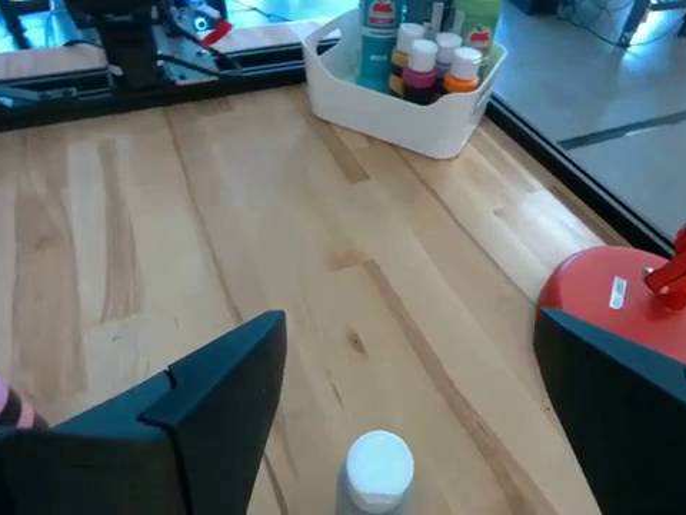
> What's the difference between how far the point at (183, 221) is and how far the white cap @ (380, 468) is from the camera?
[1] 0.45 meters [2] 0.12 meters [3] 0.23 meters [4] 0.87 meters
[3]
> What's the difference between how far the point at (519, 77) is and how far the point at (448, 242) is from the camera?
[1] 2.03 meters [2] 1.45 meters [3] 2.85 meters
[1]
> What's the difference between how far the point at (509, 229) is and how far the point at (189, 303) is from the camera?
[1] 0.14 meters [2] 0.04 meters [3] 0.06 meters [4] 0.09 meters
[3]
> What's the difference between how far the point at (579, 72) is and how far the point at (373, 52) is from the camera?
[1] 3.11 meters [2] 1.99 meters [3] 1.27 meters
[2]
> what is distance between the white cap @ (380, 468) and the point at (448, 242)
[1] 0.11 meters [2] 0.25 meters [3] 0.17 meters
[2]
